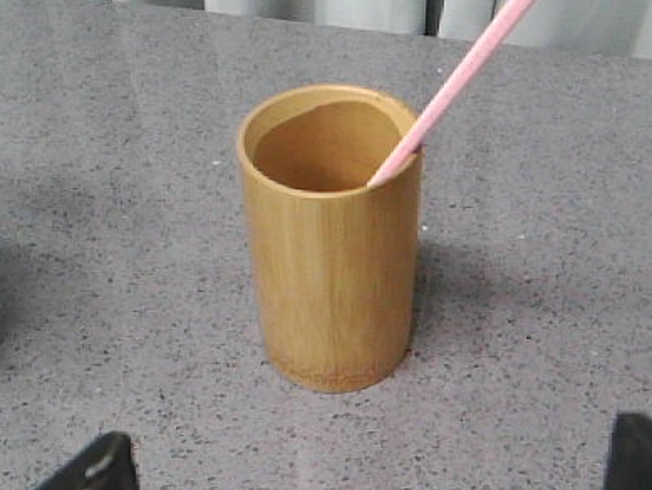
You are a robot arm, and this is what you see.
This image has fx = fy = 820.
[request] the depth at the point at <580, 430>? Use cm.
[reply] Roughly 39.2 centimeters.
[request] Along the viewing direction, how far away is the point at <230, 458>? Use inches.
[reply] Roughly 15.1 inches.
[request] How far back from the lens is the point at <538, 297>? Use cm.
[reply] Roughly 45.7 centimeters.
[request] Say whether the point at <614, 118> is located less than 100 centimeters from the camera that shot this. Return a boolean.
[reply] True
